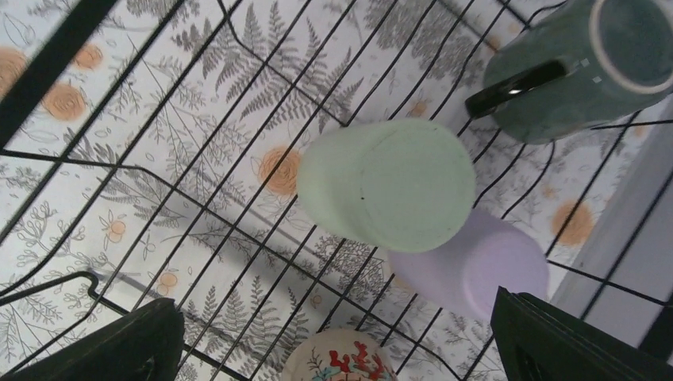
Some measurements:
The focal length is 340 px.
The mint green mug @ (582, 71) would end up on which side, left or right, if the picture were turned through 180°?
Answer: left
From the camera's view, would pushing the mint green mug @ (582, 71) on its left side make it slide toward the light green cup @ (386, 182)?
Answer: no
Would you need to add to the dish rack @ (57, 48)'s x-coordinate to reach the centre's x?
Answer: yes
